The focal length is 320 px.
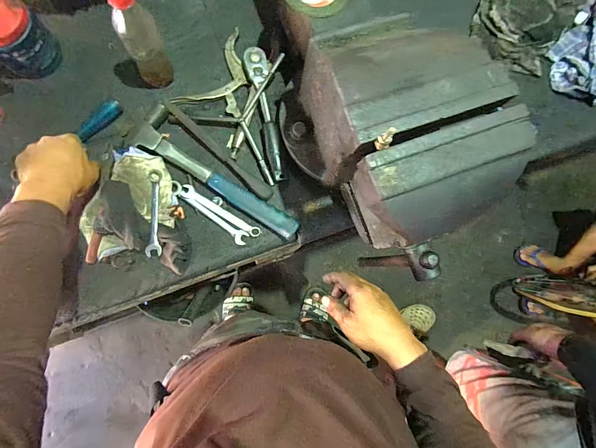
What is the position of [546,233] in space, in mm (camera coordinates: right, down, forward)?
(1053, 42, 1368)

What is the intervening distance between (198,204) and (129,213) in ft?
0.359

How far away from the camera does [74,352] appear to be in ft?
3.624

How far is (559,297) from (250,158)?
137.4 centimetres

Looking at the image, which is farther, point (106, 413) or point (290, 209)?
point (106, 413)

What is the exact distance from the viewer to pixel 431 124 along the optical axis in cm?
34.8

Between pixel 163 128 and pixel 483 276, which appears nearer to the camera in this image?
pixel 163 128

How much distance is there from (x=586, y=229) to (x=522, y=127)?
1.238 metres

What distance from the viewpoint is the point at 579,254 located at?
124.7cm

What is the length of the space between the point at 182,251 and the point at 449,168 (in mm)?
400

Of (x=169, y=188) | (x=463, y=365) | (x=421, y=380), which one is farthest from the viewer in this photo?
(x=463, y=365)

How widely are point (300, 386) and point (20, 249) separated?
340mm

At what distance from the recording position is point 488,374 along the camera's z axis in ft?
2.556

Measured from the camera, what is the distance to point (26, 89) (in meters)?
0.552

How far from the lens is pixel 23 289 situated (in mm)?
342

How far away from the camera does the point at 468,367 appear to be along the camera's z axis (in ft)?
2.803

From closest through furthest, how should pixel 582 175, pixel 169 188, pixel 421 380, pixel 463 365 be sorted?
pixel 421 380, pixel 169 188, pixel 463 365, pixel 582 175

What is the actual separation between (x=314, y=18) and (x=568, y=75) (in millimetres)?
553

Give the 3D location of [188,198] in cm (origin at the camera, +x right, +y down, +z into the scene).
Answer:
(-19.2, -4.5, 56.1)

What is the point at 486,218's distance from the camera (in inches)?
51.76

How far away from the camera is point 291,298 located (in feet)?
4.188

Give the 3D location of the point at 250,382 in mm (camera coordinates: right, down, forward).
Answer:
(-49, 160, 327)

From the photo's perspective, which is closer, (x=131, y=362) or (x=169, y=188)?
(x=169, y=188)
